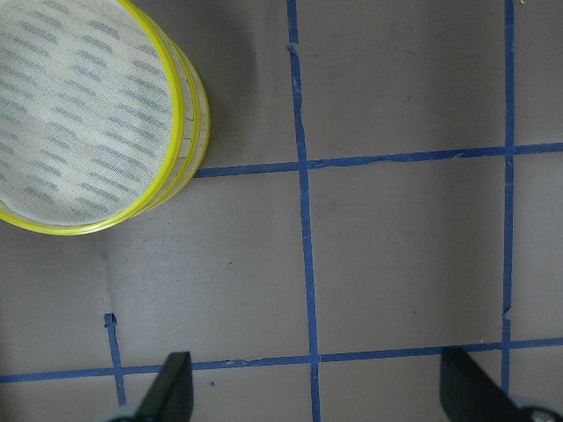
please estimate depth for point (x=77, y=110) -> 377mm.
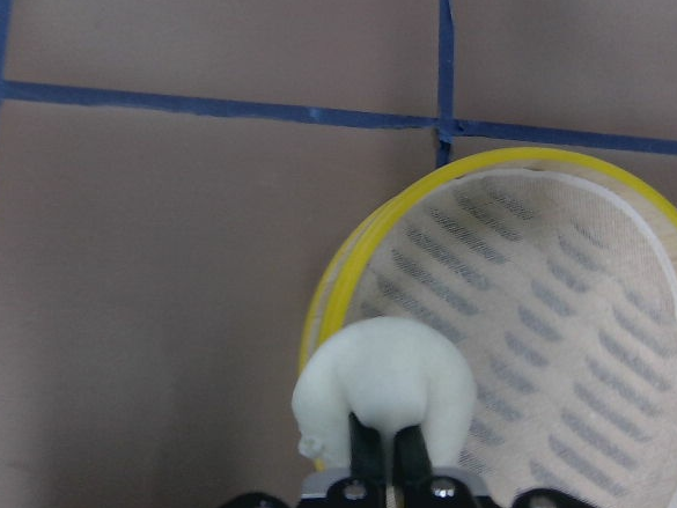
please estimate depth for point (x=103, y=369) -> 261mm.
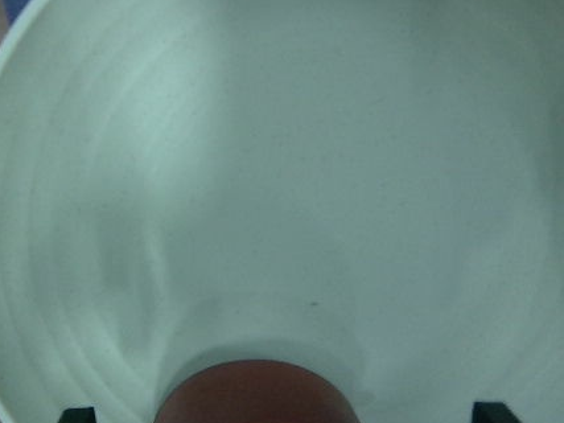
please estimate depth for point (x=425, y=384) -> 192mm.
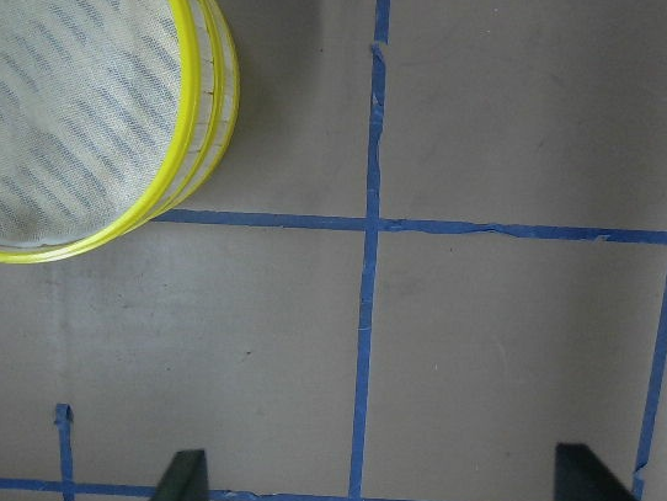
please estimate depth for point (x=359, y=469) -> 480mm.
